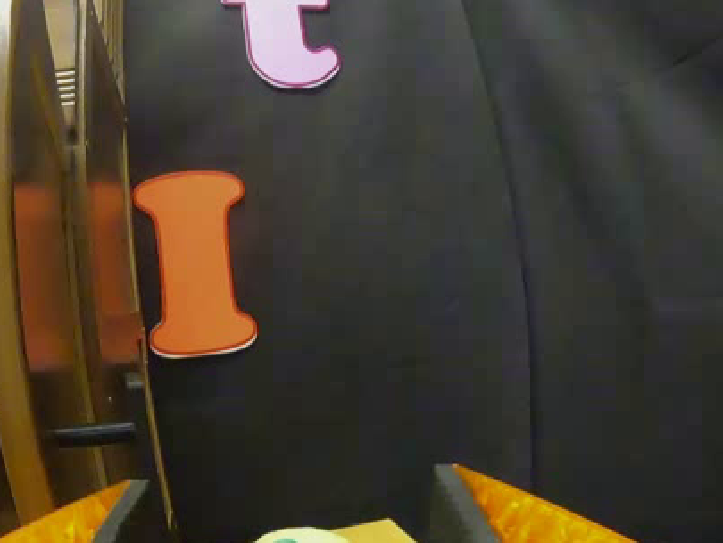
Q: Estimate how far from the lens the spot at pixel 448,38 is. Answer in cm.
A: 85.0 centimetres.
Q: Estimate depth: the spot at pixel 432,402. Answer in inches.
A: 32.9 inches.
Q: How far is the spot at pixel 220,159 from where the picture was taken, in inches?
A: 29.4 inches.
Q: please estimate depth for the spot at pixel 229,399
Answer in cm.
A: 76.2 centimetres.
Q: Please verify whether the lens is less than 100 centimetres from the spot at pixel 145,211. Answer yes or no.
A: Yes.
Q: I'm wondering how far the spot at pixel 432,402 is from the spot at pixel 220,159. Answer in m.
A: 0.533 metres.
